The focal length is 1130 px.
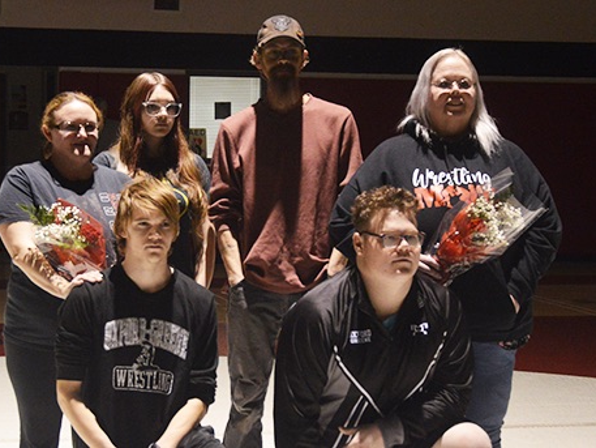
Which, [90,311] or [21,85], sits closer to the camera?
[90,311]

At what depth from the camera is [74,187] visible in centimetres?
361

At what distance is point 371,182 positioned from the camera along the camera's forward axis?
344 centimetres

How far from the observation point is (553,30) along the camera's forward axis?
14151 millimetres

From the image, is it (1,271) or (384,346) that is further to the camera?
(1,271)

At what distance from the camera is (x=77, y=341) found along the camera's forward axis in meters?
3.27

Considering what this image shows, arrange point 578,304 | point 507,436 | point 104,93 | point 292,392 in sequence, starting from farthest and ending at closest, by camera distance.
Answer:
point 104,93 > point 578,304 > point 507,436 > point 292,392

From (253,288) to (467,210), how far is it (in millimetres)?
984

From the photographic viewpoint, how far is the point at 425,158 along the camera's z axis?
3.42 metres

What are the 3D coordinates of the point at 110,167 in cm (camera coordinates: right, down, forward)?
(-66, -20, 395)

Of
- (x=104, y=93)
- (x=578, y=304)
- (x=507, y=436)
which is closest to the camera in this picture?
(x=507, y=436)

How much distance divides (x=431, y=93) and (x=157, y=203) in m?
0.89

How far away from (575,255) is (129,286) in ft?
38.9

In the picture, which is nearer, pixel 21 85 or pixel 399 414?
pixel 399 414

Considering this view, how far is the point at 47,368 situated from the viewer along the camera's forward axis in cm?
357

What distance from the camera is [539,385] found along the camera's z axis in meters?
6.74

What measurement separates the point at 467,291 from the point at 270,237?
799mm

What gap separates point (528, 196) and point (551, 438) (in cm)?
235

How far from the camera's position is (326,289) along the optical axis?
3.19 m

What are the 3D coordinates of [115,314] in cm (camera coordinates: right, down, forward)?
(-53, 26, 329)

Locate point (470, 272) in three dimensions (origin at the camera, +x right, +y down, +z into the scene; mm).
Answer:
(512, 144, 3394)

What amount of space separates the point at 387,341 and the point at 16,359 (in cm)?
121

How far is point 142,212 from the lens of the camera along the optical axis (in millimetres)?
3264
